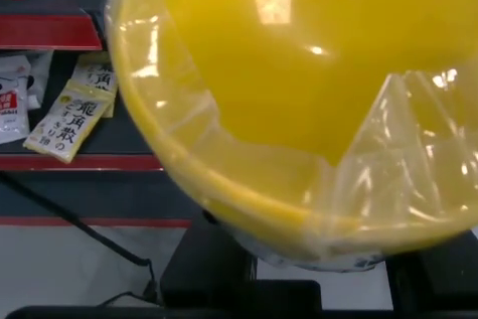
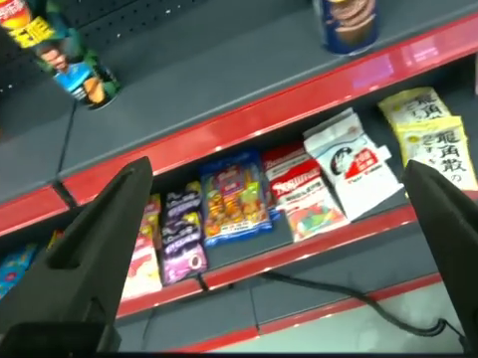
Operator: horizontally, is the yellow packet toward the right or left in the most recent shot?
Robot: right
